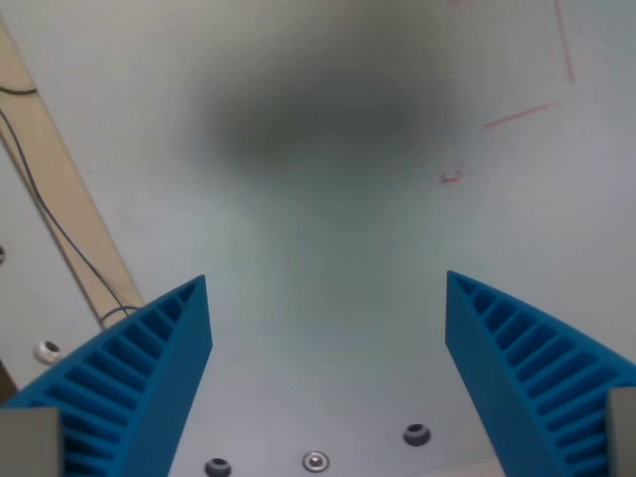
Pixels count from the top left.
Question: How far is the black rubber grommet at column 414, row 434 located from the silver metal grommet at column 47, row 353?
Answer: 23.7 cm.

